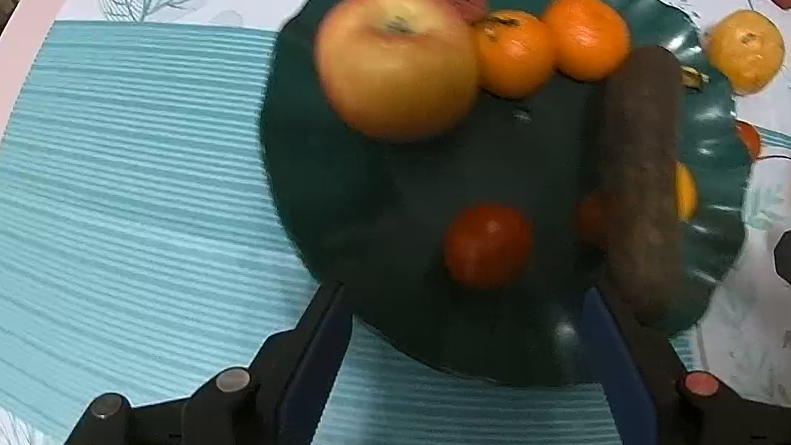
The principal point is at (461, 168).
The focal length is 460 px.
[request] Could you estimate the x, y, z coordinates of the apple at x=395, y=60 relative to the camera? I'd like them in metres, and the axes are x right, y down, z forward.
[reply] (-0.023, -0.039, 0.154)
